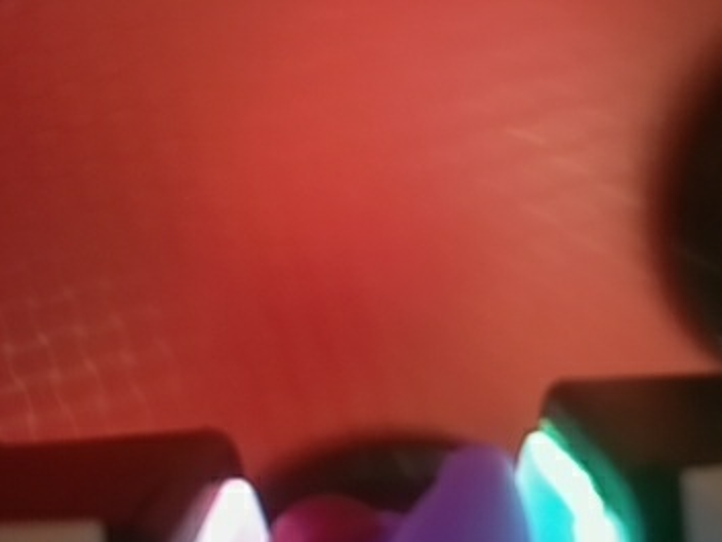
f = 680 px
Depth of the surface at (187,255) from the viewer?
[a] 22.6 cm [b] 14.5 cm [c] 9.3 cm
[b] 14.5 cm
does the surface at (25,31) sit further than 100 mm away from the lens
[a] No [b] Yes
[b] Yes
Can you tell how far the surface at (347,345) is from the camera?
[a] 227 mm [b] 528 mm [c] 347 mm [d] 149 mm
[d] 149 mm
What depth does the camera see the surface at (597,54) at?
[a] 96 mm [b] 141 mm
[b] 141 mm
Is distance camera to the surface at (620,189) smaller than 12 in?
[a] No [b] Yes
[b] Yes
